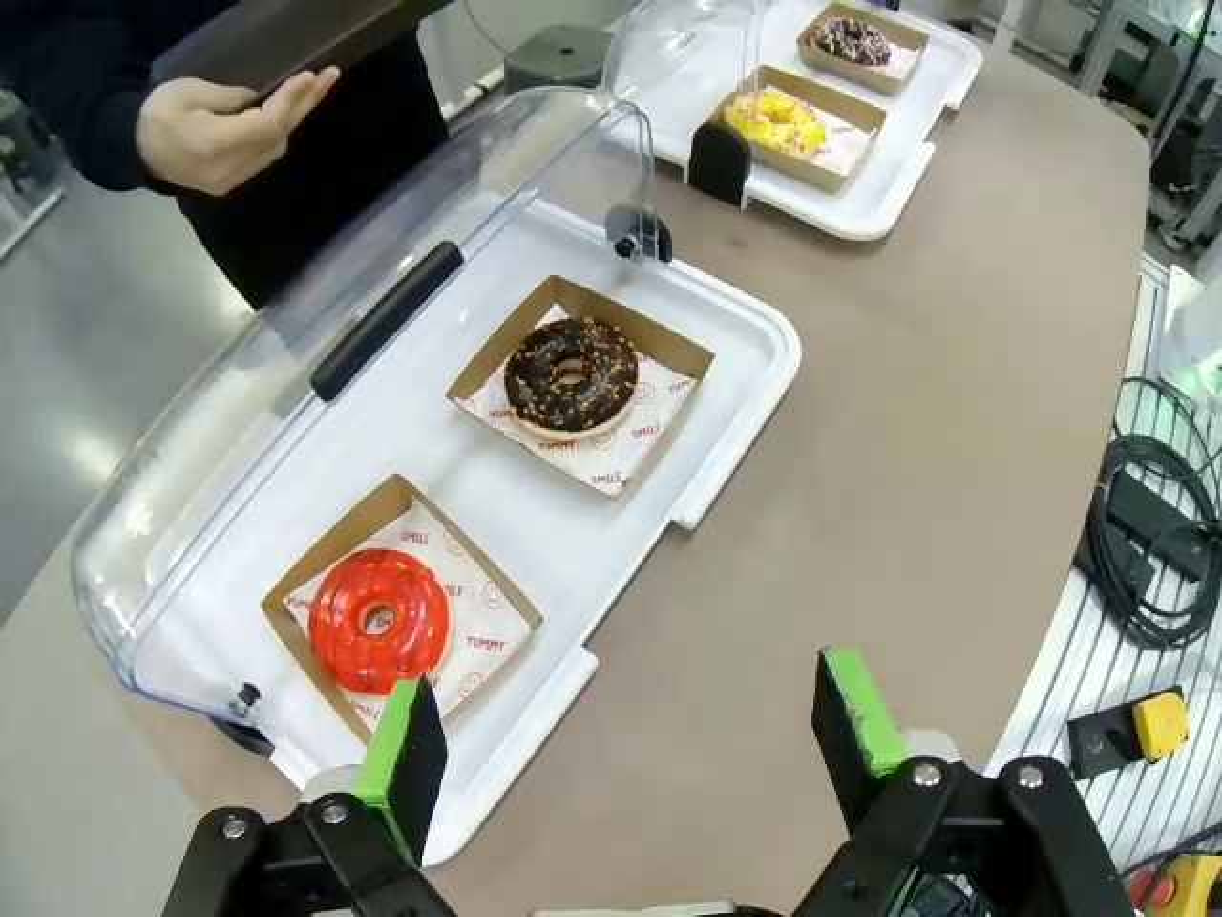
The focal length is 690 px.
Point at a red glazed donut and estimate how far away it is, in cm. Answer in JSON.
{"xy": [375, 581], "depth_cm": 40.9}
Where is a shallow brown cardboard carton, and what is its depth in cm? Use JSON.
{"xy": [396, 495], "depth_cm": 44.5}
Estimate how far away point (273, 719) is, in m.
0.390
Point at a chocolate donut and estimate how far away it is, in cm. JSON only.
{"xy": [569, 373], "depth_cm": 48.3}
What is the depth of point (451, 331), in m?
0.523
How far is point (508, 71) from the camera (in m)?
1.534
